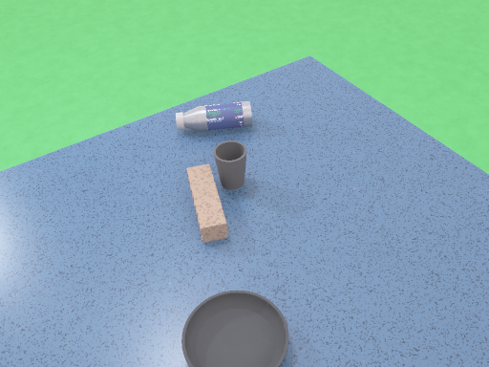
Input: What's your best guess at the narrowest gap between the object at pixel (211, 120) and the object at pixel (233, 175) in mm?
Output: roughly 106 mm
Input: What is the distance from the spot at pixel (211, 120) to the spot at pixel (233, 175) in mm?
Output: roughly 155 mm
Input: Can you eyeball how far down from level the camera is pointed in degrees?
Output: roughly 43 degrees
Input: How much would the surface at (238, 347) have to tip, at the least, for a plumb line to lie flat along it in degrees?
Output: roughly 90 degrees
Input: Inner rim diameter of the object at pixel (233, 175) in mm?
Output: roughly 45 mm
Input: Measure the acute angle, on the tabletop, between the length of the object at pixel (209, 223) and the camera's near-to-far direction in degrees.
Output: roughly 11 degrees
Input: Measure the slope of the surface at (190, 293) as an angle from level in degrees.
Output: roughly 0 degrees
